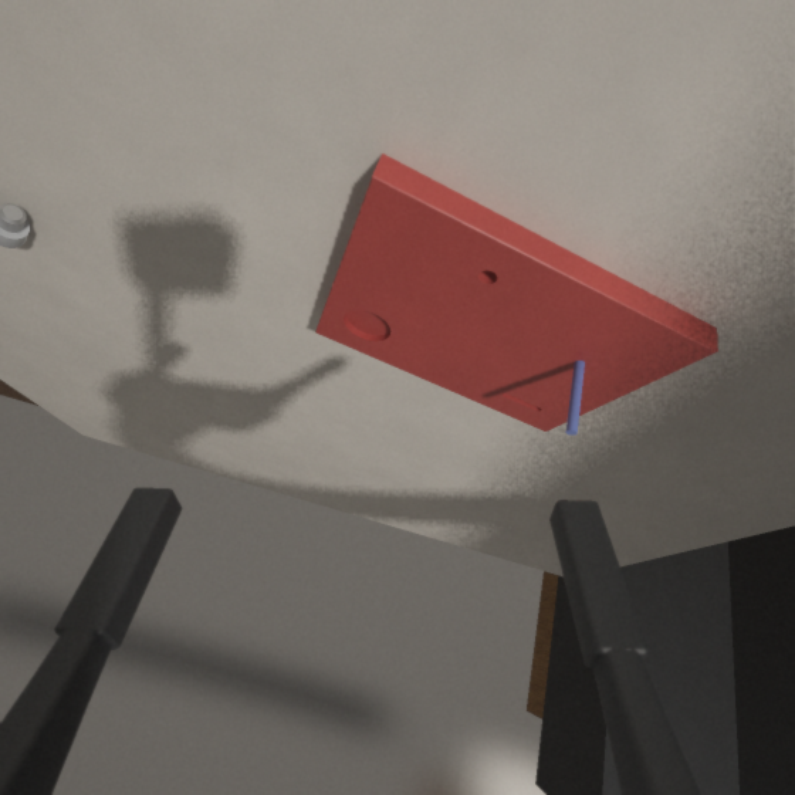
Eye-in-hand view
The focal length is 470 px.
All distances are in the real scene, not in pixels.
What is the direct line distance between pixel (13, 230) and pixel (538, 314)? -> 11 inches
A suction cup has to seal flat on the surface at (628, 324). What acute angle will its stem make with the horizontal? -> 90°
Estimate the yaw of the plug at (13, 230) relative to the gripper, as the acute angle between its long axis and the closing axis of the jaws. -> 43°
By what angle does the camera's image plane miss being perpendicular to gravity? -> 64°
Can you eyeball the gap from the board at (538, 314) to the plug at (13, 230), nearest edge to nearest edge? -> 6 inches
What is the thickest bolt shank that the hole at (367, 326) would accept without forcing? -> 1 inch
